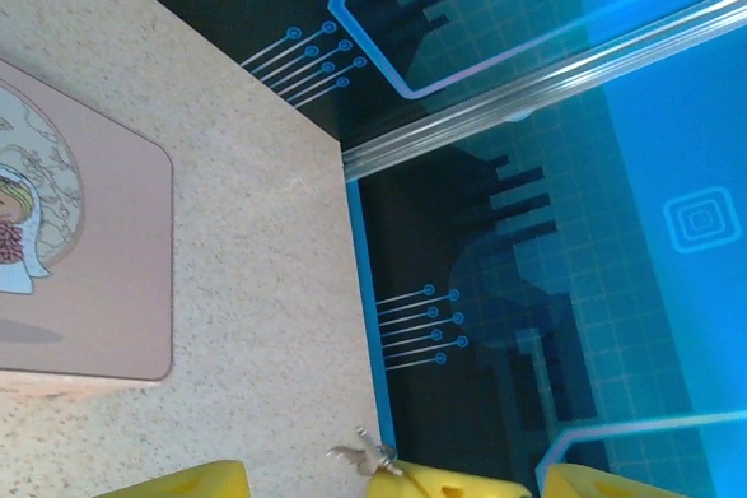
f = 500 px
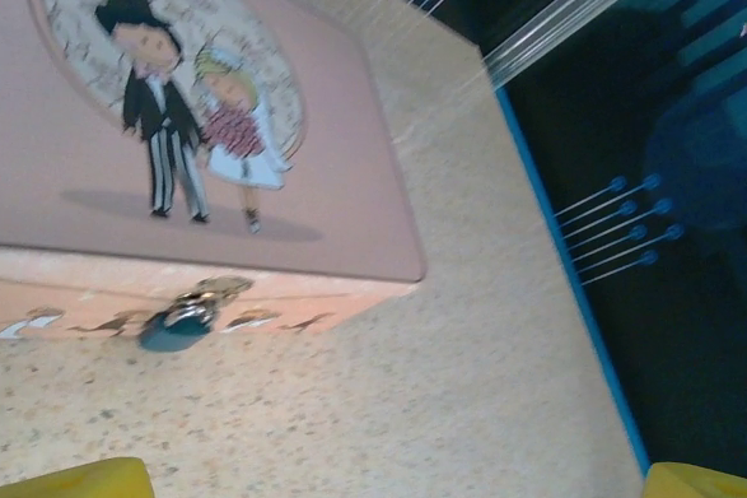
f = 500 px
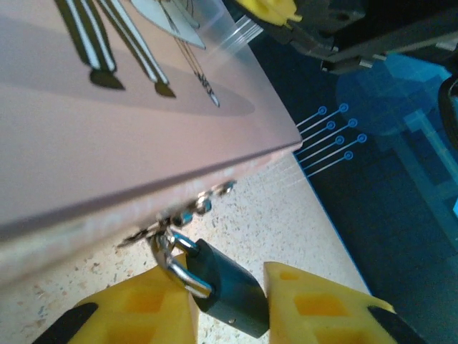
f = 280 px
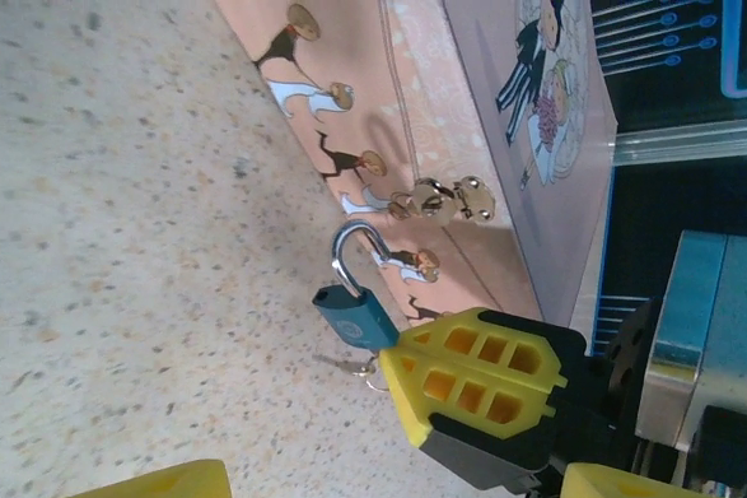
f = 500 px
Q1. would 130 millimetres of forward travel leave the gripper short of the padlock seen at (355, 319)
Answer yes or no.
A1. No

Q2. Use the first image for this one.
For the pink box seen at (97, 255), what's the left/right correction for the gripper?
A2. Left by 181 millimetres

